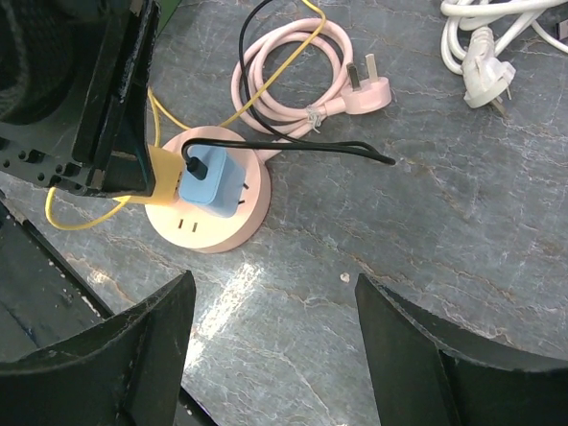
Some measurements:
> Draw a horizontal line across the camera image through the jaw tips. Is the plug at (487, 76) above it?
yes
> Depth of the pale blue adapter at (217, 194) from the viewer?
24.6 cm
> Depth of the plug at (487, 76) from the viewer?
25.2 cm
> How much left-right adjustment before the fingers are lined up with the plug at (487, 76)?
14.4 cm to the right
